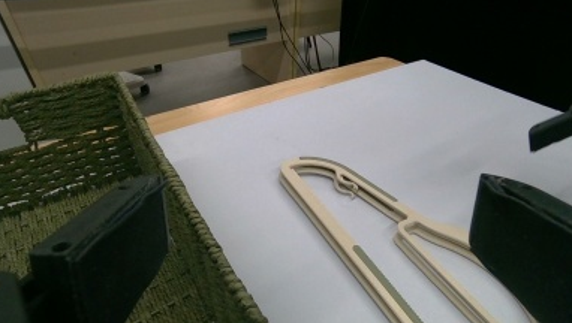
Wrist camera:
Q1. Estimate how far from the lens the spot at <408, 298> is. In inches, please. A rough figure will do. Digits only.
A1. 10

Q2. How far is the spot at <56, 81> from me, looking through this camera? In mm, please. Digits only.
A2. 1238

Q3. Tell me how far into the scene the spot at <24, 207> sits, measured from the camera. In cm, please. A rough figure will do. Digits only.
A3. 32

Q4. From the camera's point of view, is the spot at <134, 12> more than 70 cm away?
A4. Yes.

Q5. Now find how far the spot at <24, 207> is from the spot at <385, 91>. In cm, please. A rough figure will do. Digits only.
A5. 53

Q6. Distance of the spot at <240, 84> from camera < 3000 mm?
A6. Yes.

